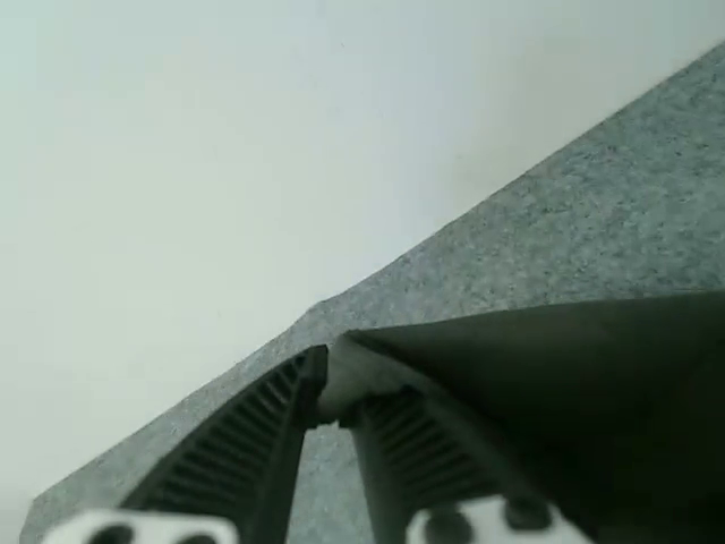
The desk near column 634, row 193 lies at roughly 332mm from the camera.
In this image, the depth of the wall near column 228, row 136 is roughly 347mm.
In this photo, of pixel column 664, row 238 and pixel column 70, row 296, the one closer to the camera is pixel column 664, row 238.
